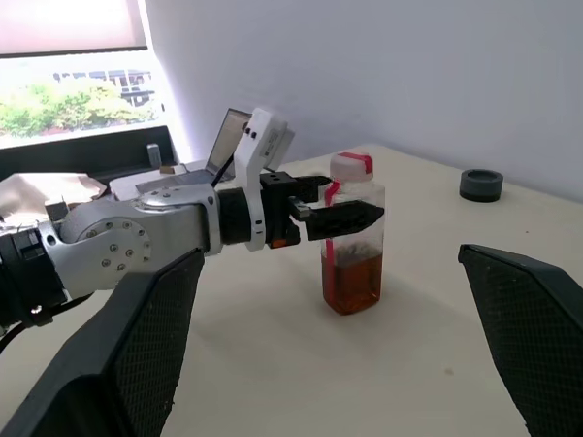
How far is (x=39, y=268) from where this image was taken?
0.773ft

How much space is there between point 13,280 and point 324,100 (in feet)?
3.06

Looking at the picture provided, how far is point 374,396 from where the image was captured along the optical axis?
1.004ft

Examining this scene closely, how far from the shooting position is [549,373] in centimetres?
6.8

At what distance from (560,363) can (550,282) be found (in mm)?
15

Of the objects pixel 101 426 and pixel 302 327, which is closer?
pixel 101 426

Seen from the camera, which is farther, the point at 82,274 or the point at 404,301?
the point at 404,301

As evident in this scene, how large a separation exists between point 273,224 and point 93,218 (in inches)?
5.20

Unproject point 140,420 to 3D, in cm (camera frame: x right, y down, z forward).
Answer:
(-2.6, 3.4, 6.5)

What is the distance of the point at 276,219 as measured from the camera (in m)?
0.32

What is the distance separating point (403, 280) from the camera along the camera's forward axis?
17.28 inches

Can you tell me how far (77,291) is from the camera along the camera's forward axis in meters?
0.25

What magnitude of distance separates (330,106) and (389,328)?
2.560 feet

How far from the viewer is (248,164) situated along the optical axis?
29.3 centimetres

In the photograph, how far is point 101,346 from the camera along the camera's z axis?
0.06 metres

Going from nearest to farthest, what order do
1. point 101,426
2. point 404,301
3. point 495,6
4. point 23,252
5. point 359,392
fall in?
point 101,426
point 23,252
point 359,392
point 404,301
point 495,6

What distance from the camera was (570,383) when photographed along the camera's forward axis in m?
0.06

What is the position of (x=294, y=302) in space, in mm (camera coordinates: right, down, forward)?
(3, 91, 418)

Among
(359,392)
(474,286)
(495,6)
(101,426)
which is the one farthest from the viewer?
(495,6)

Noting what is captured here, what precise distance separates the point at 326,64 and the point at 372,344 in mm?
825

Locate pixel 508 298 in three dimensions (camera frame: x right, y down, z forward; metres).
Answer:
(0.046, 0.017, 0.081)

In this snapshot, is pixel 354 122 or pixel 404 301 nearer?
pixel 404 301

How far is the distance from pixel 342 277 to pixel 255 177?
5.09 inches
